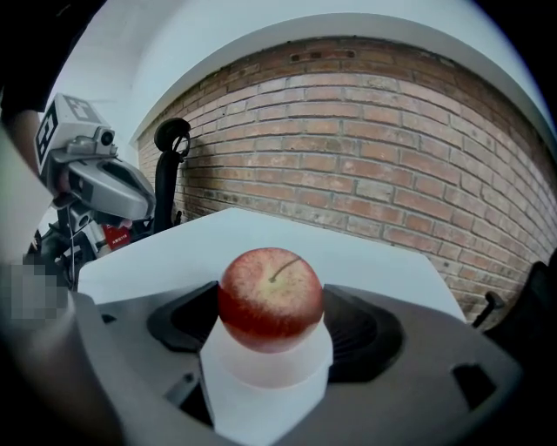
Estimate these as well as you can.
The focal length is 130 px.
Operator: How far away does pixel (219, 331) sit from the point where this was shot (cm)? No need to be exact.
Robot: ~12 cm.
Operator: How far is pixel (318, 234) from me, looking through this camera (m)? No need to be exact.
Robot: ~0.38 m.
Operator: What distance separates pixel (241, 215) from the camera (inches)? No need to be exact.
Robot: ~20 in.
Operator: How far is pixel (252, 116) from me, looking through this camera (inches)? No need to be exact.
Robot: ~17 in.
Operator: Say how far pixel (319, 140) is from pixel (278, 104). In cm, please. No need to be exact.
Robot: ~20 cm.
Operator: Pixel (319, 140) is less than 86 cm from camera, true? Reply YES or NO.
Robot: YES.
